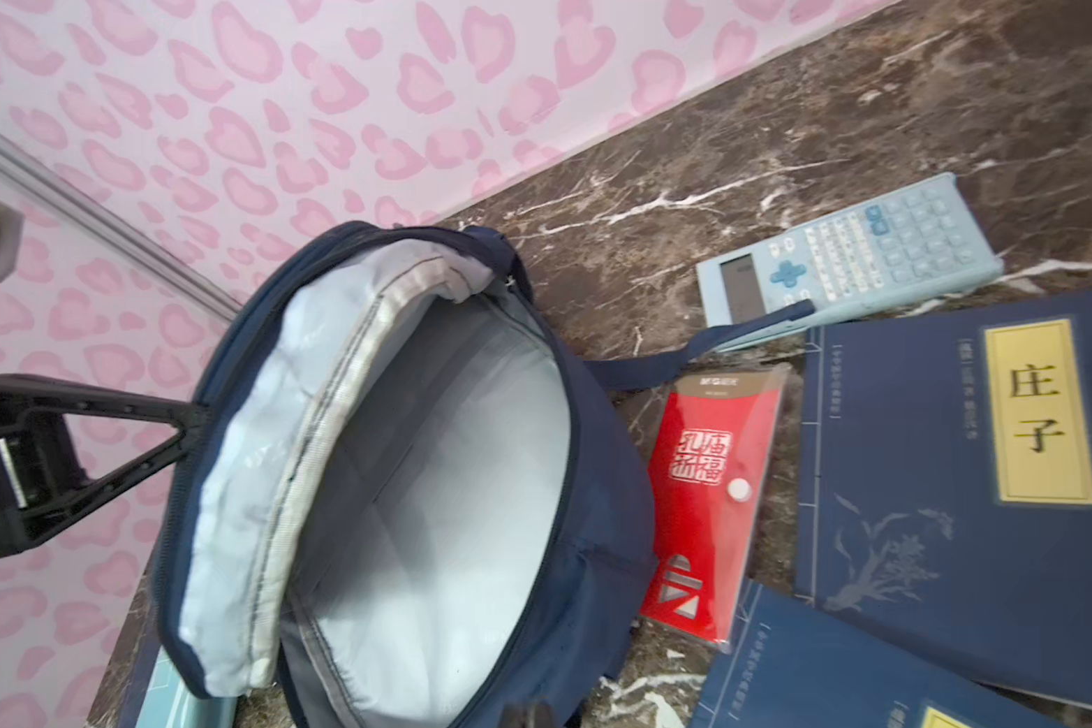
How broad is the calculator? 3.1 inches.
Depth estimate for the red pack, please. 12.9 inches.
